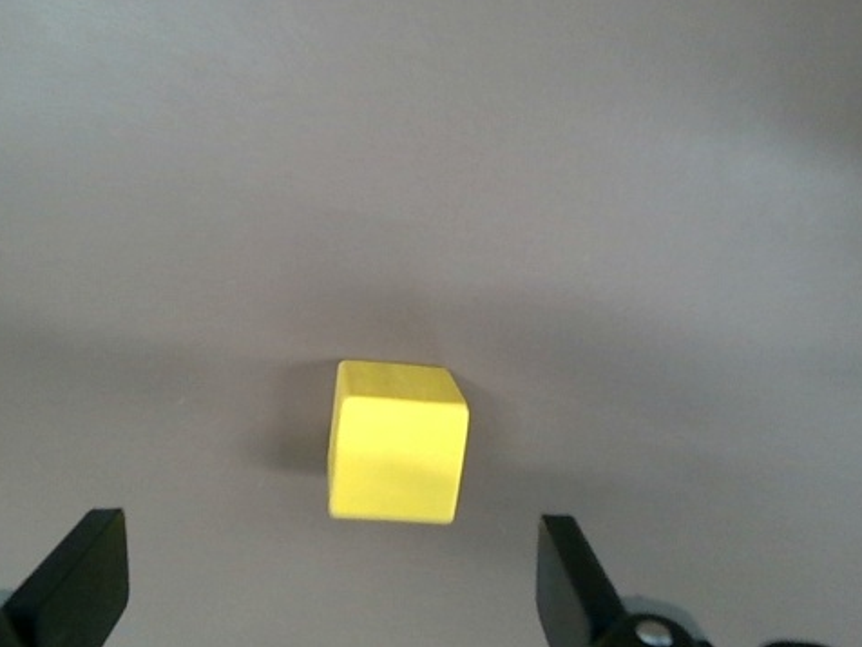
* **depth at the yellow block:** 26.5 centimetres
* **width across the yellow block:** 5.1 centimetres
